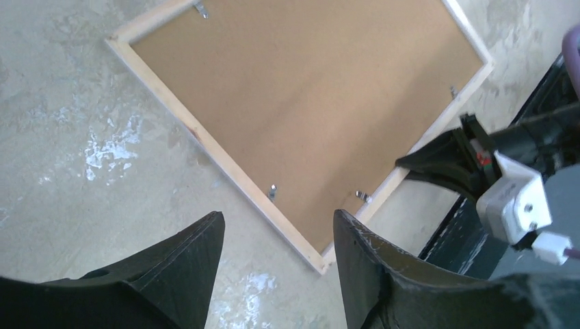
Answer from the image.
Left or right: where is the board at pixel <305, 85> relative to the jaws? Right
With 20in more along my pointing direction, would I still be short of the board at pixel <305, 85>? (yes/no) No
